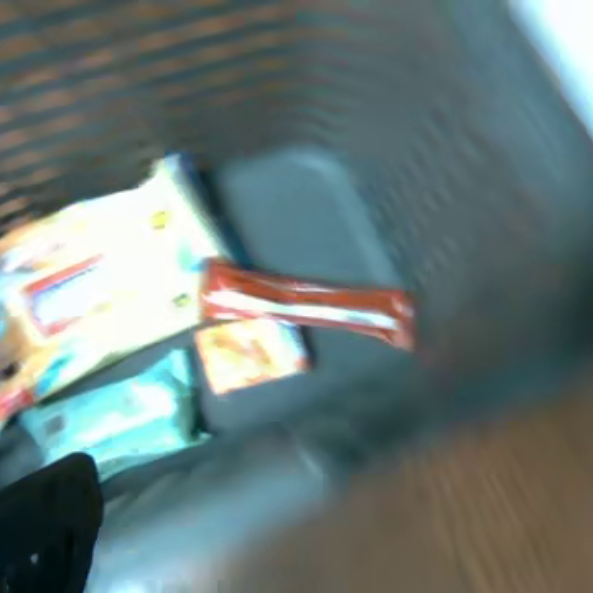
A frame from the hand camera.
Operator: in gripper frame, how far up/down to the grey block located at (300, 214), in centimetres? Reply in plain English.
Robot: For the arm to point straight at the grey block located at (300, 214), its up/down shift in the gripper frame is 7.3cm down.
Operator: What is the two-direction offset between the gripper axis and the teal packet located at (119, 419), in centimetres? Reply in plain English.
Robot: The in-plane displacement from the gripper axis to the teal packet located at (119, 419) amounts to 17.3cm left and 18.2cm down.
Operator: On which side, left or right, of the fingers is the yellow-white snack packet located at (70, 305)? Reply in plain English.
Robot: To bring the tool in line with the yellow-white snack packet located at (70, 305), nudge it left.
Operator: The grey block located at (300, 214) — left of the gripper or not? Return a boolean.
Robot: true
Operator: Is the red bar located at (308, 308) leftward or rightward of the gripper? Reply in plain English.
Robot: From the hand's current position, the red bar located at (308, 308) is to the left.
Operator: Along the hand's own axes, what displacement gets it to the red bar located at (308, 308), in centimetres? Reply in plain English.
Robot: In the end effector's own frame, reaching the red bar located at (308, 308) takes a move of 3.7cm left, 12.9cm down and 31.8cm forward.
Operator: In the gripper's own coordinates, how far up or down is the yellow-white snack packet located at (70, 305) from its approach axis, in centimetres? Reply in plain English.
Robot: The up/down offset of the yellow-white snack packet located at (70, 305) from the tool axis, in the end effector's frame, is 10.7cm down.
